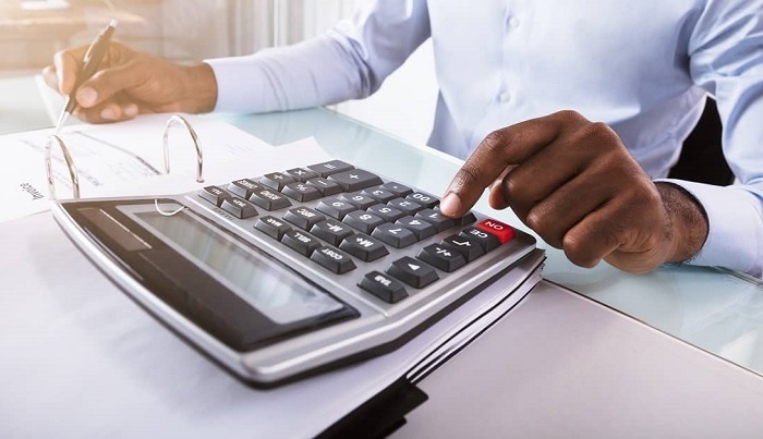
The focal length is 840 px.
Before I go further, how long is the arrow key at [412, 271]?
about 20 mm
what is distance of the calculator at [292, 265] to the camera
about 338 mm
